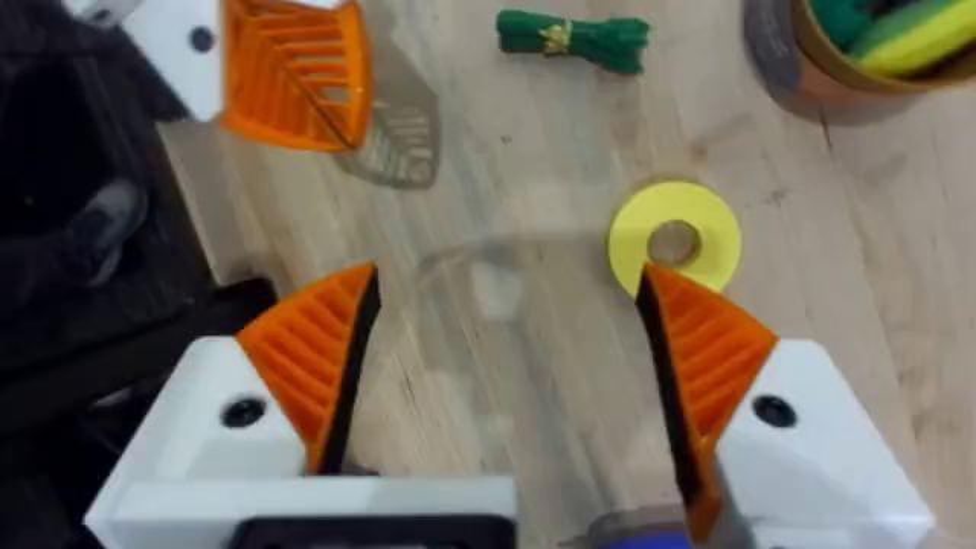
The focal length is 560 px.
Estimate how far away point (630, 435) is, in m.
0.412
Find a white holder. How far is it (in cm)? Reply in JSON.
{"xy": [180, 35], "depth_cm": 22.5}
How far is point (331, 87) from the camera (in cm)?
24.1
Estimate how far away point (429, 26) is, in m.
0.392
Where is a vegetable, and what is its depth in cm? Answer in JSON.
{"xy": [575, 37], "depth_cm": 36.6}
